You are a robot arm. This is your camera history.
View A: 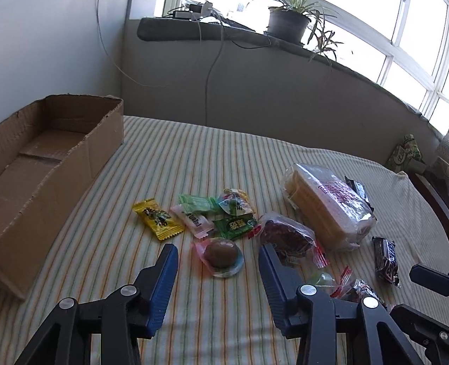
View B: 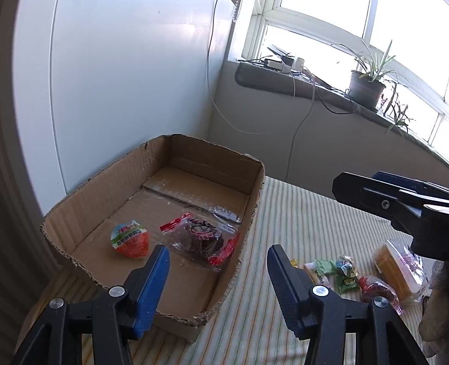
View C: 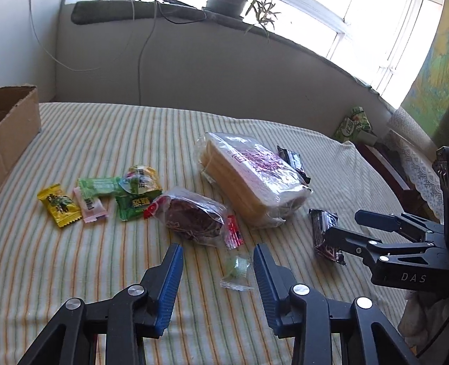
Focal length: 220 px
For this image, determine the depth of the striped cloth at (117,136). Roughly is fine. As far as I can tell, the striped cloth at (117,136) is 24 cm from the camera.
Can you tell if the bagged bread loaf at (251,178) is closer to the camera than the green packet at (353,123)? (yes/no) Yes.
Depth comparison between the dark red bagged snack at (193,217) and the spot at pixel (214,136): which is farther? Looking at the dark red bagged snack at (193,217) and the spot at pixel (214,136), the one further back is the spot at pixel (214,136).
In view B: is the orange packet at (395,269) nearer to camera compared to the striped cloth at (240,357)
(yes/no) No.
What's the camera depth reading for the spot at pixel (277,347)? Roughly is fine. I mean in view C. The distance from the camera to the spot at pixel (277,347) is 12 cm.
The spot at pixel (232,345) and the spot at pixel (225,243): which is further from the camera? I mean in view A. Of the spot at pixel (232,345) and the spot at pixel (225,243), the one farther from the camera is the spot at pixel (225,243).
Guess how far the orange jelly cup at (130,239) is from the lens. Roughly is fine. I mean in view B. The z-distance from the camera to the orange jelly cup at (130,239) is 20 cm.
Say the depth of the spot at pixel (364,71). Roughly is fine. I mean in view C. The depth of the spot at pixel (364,71) is 151 cm.
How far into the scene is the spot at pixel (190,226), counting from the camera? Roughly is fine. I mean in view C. The spot at pixel (190,226) has a depth from the camera of 16 cm.
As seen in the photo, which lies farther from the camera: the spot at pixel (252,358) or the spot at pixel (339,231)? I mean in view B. Of the spot at pixel (252,358) and the spot at pixel (339,231), the one with the larger depth is the spot at pixel (339,231).
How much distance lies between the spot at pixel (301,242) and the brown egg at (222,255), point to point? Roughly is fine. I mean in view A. The 3D distance between the spot at pixel (301,242) and the brown egg at (222,255) comes to 7 cm.
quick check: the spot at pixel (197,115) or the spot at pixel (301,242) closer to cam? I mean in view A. Of the spot at pixel (301,242) and the spot at pixel (197,115), the one nearer the lens is the spot at pixel (301,242).
